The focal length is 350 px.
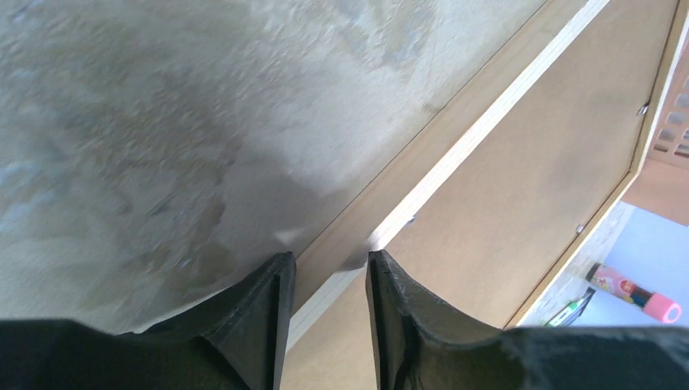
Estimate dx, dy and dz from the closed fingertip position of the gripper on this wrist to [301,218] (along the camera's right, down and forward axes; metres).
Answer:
(-0.013, -0.016, -0.001)

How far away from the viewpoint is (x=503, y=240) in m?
0.291

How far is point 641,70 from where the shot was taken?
311mm

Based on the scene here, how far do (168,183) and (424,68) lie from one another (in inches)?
4.42

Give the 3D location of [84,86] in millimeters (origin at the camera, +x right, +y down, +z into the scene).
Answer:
(-65, -27, 84)

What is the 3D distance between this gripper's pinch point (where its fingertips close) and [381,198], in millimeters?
35

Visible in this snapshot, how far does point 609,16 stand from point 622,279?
591 mm

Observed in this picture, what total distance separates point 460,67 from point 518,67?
3.0cm

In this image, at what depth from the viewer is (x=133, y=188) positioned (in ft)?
0.332

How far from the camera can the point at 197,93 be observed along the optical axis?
0.101 metres

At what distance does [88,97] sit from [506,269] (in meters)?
0.338

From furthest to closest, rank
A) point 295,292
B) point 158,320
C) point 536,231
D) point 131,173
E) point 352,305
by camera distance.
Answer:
point 536,231
point 352,305
point 295,292
point 158,320
point 131,173

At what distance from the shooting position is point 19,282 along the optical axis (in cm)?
9.4

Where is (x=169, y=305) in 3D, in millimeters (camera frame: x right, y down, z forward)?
(-66, 39, 126)

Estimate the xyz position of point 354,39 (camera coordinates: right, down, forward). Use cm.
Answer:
(0.2, -5.7, 12.4)

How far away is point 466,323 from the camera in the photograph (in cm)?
7.4

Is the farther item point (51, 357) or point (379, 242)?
point (379, 242)

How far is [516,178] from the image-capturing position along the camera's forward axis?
251 mm

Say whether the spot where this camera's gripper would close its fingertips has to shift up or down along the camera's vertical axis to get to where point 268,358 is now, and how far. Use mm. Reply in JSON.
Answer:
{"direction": "down", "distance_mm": 20}

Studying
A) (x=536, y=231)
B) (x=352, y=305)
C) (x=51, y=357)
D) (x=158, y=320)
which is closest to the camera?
(x=51, y=357)

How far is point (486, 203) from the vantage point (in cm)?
23.9

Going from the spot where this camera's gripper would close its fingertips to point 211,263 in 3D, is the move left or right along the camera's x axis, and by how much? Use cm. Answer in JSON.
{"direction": "left", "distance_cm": 4.3}

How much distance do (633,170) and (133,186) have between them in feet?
1.752

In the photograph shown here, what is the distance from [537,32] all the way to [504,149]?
0.069 m

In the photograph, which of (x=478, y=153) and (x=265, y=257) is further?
(x=478, y=153)

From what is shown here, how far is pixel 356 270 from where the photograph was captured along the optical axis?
15.9 centimetres

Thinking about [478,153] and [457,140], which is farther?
[478,153]
